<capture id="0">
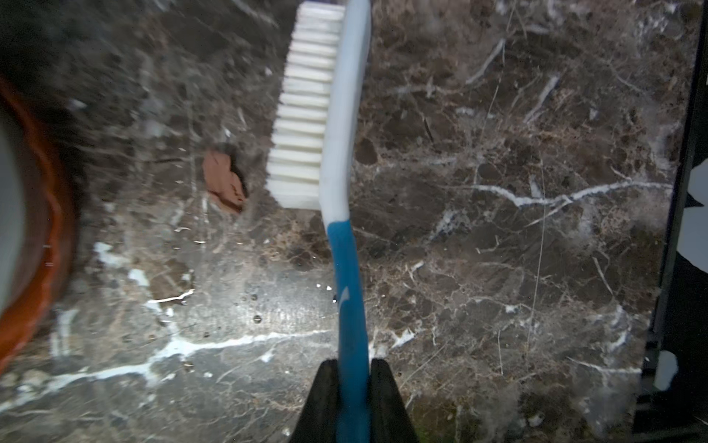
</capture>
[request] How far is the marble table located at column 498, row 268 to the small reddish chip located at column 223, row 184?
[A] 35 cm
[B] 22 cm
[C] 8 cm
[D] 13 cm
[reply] B
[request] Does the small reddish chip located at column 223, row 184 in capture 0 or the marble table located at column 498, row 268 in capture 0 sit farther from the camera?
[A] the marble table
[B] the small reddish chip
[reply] A
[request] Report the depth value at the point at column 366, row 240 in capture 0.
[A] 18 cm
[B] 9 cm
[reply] A
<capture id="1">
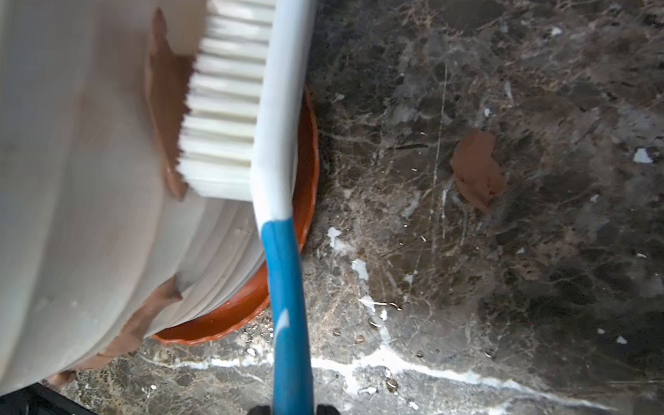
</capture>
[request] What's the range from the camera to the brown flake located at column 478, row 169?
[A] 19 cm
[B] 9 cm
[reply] A
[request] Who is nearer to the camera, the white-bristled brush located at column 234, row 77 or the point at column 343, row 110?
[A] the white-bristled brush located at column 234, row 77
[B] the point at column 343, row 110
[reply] A
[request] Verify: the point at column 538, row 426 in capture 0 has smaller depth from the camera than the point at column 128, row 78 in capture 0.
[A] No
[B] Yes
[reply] A
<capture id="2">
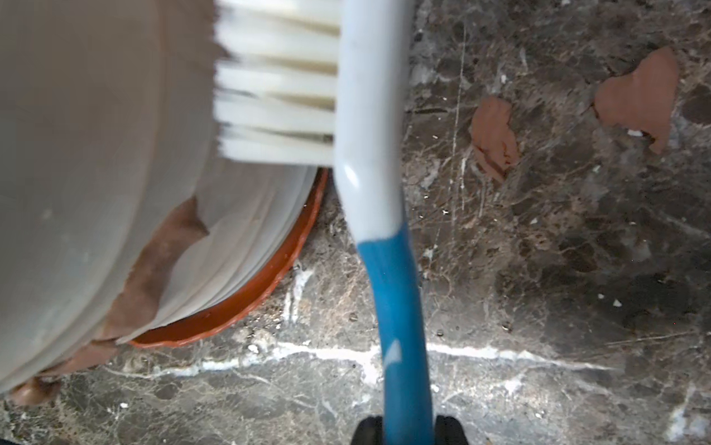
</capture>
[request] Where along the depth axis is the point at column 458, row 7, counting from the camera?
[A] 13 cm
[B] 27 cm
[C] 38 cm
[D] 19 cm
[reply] D
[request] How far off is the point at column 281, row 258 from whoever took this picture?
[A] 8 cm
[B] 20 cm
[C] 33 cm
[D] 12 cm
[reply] B
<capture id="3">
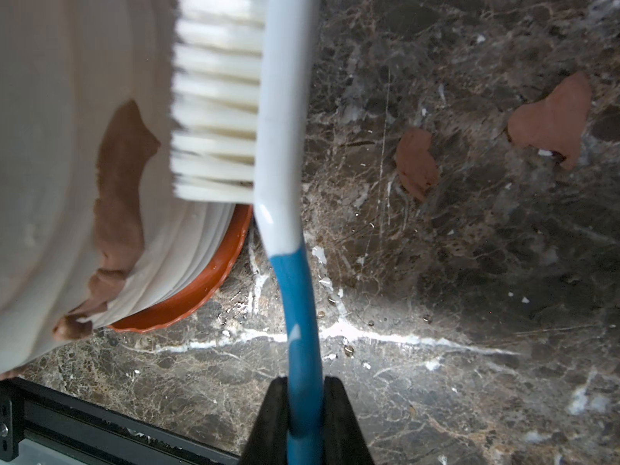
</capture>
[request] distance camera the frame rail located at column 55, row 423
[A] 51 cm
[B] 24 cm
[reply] B
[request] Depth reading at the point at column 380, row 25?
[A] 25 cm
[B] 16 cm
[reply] B
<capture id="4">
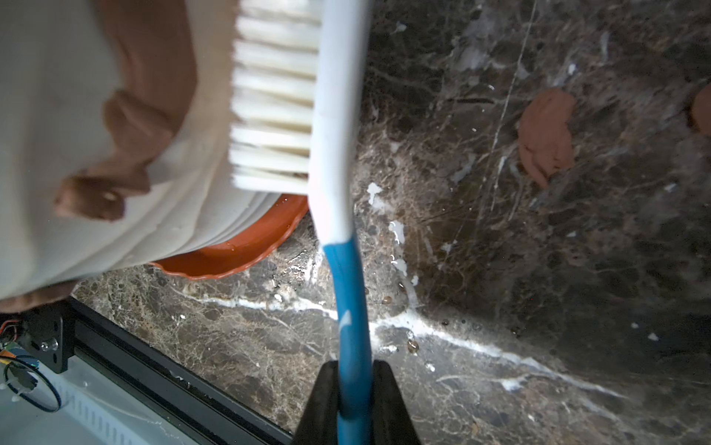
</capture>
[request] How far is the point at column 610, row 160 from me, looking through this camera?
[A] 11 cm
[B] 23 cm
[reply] A
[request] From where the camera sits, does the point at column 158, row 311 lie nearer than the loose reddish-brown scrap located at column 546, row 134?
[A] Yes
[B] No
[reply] B
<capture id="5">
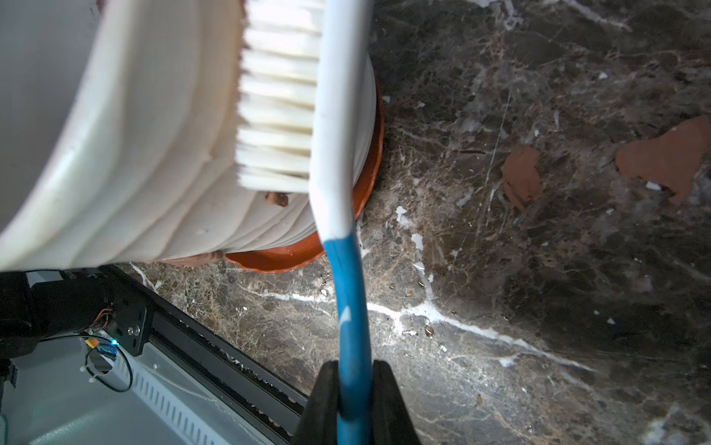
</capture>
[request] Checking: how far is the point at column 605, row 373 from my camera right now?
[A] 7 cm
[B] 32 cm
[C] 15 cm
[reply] C
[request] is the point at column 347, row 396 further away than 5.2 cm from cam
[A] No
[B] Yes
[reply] B
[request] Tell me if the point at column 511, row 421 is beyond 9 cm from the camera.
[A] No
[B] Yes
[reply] B
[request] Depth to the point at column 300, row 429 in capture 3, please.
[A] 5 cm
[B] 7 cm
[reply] B
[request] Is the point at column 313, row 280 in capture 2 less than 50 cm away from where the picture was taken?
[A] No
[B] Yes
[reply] B
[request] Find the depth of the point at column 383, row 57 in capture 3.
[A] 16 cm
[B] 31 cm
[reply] A
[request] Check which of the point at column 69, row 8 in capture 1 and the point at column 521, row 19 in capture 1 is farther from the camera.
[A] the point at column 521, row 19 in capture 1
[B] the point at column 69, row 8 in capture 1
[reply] A
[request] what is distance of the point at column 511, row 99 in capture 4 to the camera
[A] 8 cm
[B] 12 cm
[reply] B
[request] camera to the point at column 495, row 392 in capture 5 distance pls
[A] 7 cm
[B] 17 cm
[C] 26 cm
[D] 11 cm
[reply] B
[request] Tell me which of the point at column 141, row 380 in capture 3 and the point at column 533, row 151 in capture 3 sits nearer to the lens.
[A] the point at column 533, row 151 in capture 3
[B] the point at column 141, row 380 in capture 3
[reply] A
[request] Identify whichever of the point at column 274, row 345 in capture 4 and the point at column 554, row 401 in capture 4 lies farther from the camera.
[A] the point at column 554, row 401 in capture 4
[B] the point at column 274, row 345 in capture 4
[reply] B
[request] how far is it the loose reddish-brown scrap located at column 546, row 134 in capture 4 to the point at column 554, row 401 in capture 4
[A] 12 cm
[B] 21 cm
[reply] A
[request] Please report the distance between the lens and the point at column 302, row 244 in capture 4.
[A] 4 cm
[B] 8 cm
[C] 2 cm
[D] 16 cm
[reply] D
